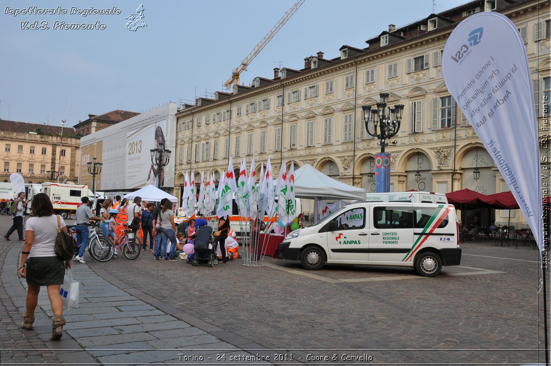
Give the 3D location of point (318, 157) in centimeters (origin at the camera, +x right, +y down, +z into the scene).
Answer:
(343, -202, 4097)

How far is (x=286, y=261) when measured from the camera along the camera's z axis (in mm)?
15734

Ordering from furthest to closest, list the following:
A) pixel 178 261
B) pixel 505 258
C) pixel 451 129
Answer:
pixel 451 129 > pixel 505 258 > pixel 178 261

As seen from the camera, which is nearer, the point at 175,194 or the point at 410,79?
the point at 410,79

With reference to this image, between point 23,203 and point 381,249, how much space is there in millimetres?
13695

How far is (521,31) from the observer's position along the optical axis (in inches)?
1129

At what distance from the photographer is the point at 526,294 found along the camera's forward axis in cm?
1005

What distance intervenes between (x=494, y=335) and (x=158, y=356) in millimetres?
4288

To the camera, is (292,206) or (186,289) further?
(292,206)

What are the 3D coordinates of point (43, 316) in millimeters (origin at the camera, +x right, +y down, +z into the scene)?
(-3100, 1788, 6809)

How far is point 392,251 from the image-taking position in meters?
12.7

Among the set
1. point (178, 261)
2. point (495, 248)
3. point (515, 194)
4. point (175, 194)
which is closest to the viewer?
point (515, 194)

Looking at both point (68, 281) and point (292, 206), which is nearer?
point (68, 281)

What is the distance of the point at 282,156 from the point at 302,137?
303cm

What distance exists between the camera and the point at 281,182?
14977mm

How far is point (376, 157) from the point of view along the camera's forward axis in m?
21.5

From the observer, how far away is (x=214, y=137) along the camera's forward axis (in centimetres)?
5475

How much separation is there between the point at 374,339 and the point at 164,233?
9791 millimetres

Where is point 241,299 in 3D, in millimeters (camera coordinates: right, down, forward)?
(-570, 1975, 8633)

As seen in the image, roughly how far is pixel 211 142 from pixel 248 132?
718 cm

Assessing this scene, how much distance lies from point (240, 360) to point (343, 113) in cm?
3487

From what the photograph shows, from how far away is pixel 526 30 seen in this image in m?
28.2

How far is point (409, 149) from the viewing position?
33.9m
